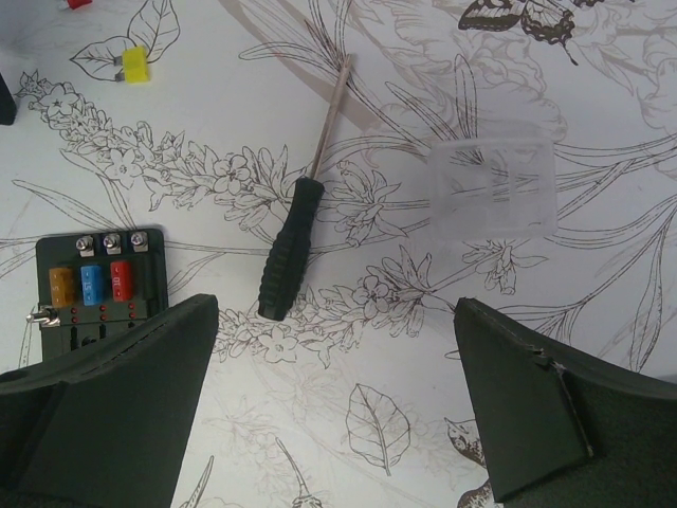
What side-to-side motion aligns the claw with the red fuse at column 121, row 269, in millimetres?
101 to the left
The small blue fuse at column 90, row 274, left or right of the fingertips, and how much, in millimetres?
115 to the left
In the direction the gripper is pointing, how far off is the small blue fuse at column 90, row 274, in millimetres? Leave out the unit.
38
